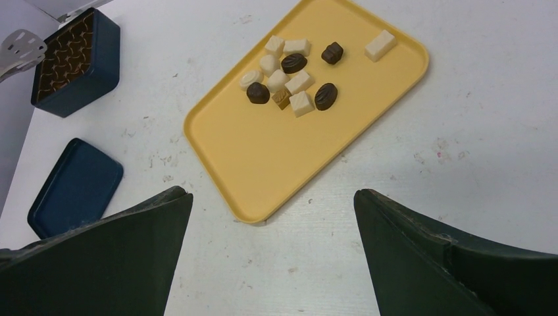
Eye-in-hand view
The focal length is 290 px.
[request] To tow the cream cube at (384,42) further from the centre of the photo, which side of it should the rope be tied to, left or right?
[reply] Right
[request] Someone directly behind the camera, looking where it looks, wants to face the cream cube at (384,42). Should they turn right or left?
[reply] Right
